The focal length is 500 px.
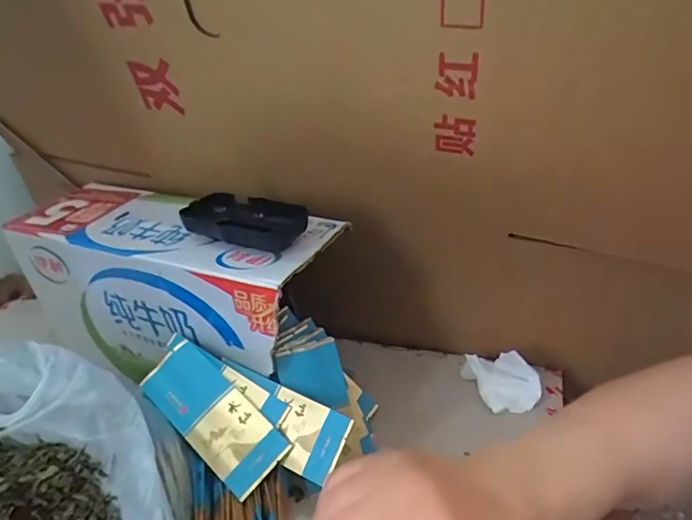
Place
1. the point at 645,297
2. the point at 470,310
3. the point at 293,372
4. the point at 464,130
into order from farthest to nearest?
the point at 470,310 > the point at 645,297 > the point at 293,372 > the point at 464,130

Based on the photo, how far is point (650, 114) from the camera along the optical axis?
0.261m

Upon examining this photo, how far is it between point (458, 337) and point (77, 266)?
49.1cm

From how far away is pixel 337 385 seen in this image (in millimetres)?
435

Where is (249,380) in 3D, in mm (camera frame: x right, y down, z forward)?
(-83, 102, 426)

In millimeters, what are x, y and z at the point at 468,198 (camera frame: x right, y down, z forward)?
(130, -65, 529)

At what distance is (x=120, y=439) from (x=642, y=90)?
374mm

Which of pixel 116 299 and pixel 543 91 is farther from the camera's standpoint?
pixel 116 299

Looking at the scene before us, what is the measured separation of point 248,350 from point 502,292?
365mm

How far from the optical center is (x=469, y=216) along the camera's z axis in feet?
1.825

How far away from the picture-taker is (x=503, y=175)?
1.568 ft

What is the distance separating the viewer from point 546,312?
0.651 meters

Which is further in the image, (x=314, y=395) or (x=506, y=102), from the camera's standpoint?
(x=314, y=395)

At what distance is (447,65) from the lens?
0.333m

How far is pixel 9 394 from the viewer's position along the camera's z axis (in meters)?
0.351

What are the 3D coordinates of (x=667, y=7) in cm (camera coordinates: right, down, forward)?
(11.1, -8.7, 17.2)

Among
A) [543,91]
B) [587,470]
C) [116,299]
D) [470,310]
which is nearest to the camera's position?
[587,470]

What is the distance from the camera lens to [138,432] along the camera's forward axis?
1.128 ft

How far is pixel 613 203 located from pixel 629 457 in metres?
0.175

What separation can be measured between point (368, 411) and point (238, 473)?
0.150 m

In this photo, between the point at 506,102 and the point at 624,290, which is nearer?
the point at 506,102

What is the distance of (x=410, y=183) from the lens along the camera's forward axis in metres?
0.529

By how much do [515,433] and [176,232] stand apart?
1.207 feet
